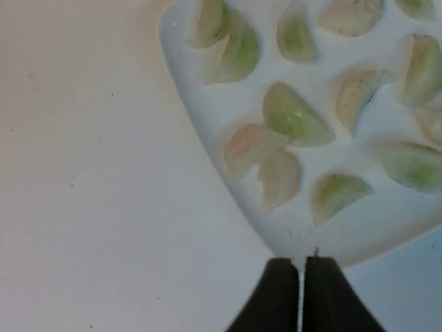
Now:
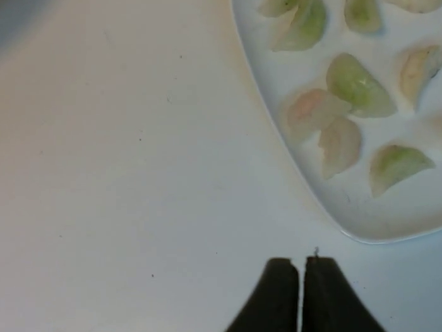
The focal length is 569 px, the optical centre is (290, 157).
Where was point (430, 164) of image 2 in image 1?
[369, 191]
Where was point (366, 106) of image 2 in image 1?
[303, 137]
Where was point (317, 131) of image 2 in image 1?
[255, 166]
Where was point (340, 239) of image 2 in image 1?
hidden
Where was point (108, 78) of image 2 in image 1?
[35, 122]
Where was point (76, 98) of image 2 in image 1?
[2, 145]
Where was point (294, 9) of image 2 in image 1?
[225, 39]
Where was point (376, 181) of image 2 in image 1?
[316, 211]
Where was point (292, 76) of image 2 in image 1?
[227, 109]
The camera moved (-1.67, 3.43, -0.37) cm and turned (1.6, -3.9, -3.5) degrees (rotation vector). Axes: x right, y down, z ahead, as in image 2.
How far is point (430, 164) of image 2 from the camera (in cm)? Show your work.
Match in image 1: (369, 191)
Lens distortion: small
Corrected for the turn = (369, 191) rotated by (-1.6, 3.9, 3.5) degrees = (406, 213)
Parallax in y = 213 - 164 = 49 px
Pixels from centre = 213 - 157 = 56 px
Depth = (focal length * move down - pixels from centre * move ahead) / parallax = (569 * 3.43 - 56 * (-0.37)) / 49 = (1951.67 - (-20.72)) / 49 = 1972.39 / 49 = 40.3 cm
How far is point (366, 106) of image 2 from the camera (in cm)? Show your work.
Match in image 1: (303, 137)
Lens distortion: small
Corrected for the turn = (303, 137) rotated by (-1.6, 3.9, 3.5) degrees = (343, 155)
Parallax in y = 155 - 106 = 49 px
Pixels from centre = 155 - 157 = -2 px
Depth = (focal length * move down - pixels from centre * move ahead) / parallax = (569 * 3.43 - (-2) * (-0.37)) / 49 = (1951.67 - 0.74) / 49 = 1950.93 / 49 = 39.8 cm
